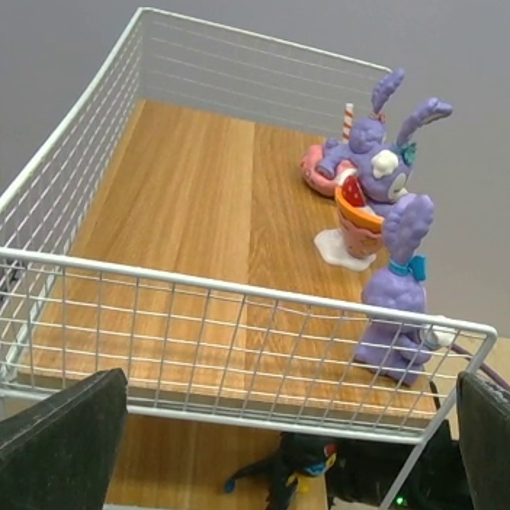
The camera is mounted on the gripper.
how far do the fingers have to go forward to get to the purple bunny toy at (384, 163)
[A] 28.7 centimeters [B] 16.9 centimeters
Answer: B
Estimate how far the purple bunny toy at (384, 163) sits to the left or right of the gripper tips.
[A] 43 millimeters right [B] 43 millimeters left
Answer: A
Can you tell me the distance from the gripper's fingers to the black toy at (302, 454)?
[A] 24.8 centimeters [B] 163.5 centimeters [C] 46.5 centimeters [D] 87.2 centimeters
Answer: A
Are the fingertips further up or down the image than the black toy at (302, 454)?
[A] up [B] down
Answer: A
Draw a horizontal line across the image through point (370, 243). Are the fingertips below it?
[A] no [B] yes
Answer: B
